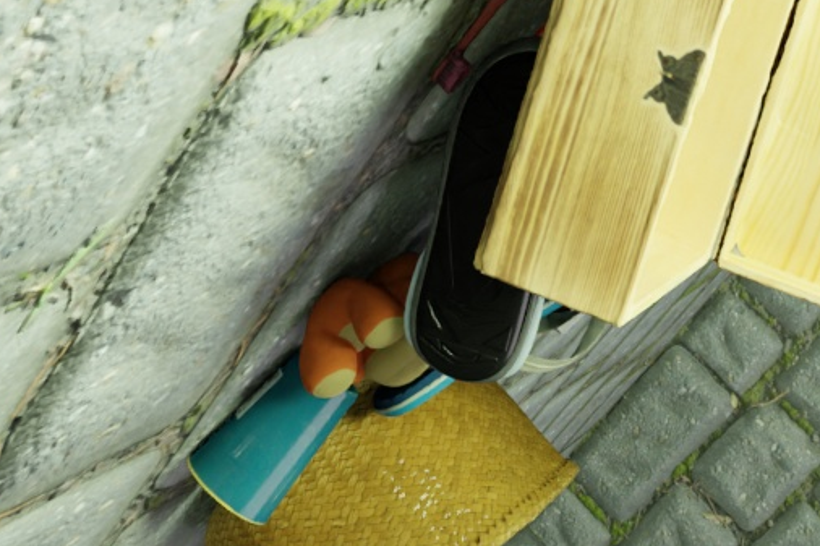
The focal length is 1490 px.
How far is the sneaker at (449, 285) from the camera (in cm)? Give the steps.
Opposite edges: (497, 52), (495, 379)
Actual size across the line of sight ~ 23.4 cm
Apparent size = sqrt((497 - 495)**2 + (379 - 52)**2) = 327 px
Distance = focal length * actual size / apparent size = 1490 * 23.4 / 327 = 106.6 cm
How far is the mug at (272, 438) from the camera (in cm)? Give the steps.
Opposite edges: (296, 355), (199, 486)
Actual size across the line of sight ~ 12.5 cm
Apparent size = sqrt((296 - 199)**2 + (486 - 355)**2) = 163 px
Distance = focal length * actual size / apparent size = 1490 * 12.5 / 163 = 114.3 cm
